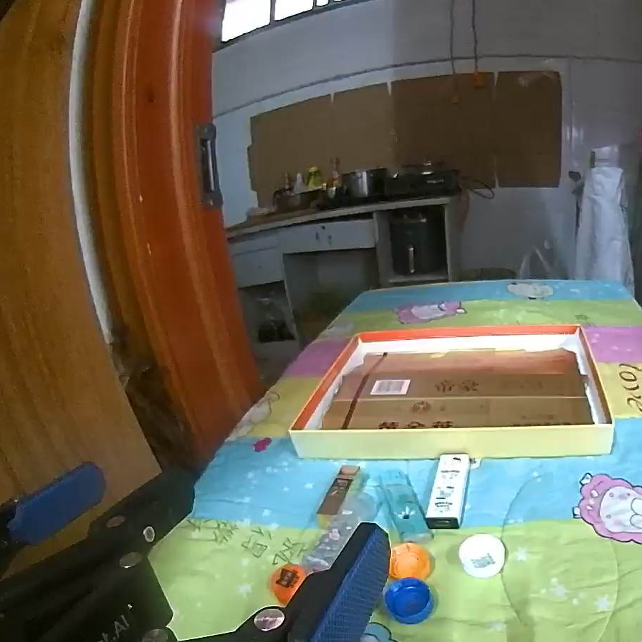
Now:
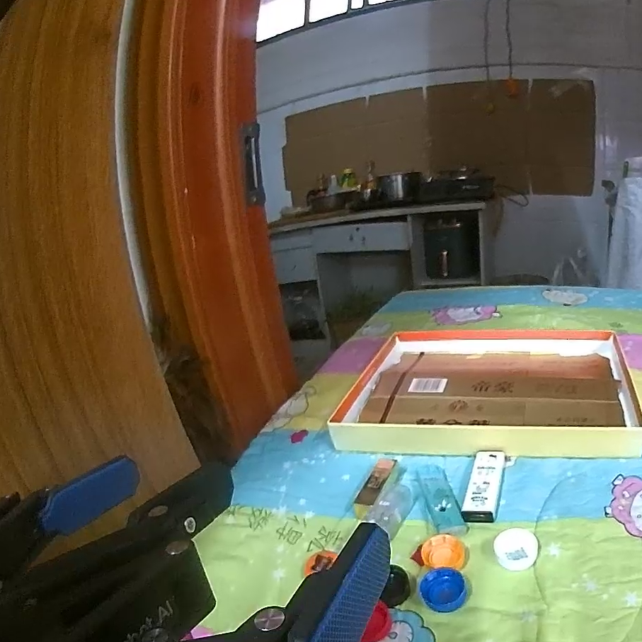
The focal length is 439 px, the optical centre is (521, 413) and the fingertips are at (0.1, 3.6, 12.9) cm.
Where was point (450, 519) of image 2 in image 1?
[414, 526]
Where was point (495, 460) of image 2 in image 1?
[459, 463]
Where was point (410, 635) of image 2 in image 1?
out of view
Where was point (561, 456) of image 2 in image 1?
[527, 456]
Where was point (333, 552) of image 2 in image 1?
[297, 564]
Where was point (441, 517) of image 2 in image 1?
[405, 525]
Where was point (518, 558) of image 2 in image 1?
[485, 564]
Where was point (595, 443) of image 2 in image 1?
[562, 441]
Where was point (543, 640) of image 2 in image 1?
out of view
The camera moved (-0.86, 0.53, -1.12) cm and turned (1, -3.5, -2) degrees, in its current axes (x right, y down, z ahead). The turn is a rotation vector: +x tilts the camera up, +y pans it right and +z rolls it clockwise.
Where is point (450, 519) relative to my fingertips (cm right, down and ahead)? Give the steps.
Same point in image 1: (414, 526)
Lens distortion: too large to triangulate
Estimated depth ≈ 31.9 cm
Right of the camera ≈ -5.3 cm
Down from the camera ≈ 7.9 cm
Offset = (right, down, depth) - fingertips = (-5.3, 7.9, 31.9) - (0.1, 3.6, 12.9) = (-5.4, 4.3, 19.0) cm
Would the fingertips close on that exact spot? no
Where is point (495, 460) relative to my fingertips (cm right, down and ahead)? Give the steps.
Same point in image 1: (459, 463)
Lens distortion: small
Without the rotation = (459, 463) rotated by (-1, 3.5, 2) degrees = (484, 469)
Disparity in x = 484 - 495 = -11 px
Pixels from centre = 484 - 521 = -37 px
Depth = (focal length × move right - pixels from centre × move ahead) / disparity = (439 × (-0.86) - (-37) × (-1.12)) / (-11) = (-377.54 - 41.44) / (-11) = -418.98 / (-11) = 38.1 cm
Right of the camera = (x - centre x) × depth / focal length = (495 - 521) × 38.1 / 439 = -2.3 cm
Down from the camera = (y - centre y) × depth / focal length = (460 - 413) × 38.1 / 439 = 4.1 cm
Offset = (right, down, depth) - fingertips = (-2.3, 4.1, 38.1) - (0.1, 3.6, 12.9) = (-2.4, 0.5, 25.2) cm
Would the fingertips close on that exact spot? no
